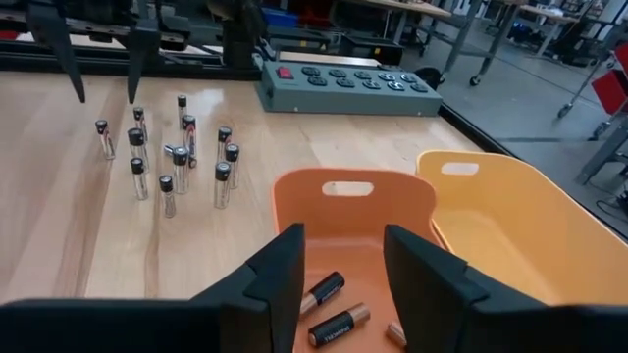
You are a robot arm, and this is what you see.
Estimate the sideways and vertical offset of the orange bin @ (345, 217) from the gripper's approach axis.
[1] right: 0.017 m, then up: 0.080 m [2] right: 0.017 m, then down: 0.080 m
[2]
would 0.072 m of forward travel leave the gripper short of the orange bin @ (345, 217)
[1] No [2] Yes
[2]
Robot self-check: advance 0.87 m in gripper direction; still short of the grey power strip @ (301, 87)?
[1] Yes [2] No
[2]
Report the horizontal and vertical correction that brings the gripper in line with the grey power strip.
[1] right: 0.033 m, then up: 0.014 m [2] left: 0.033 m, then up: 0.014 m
[2]
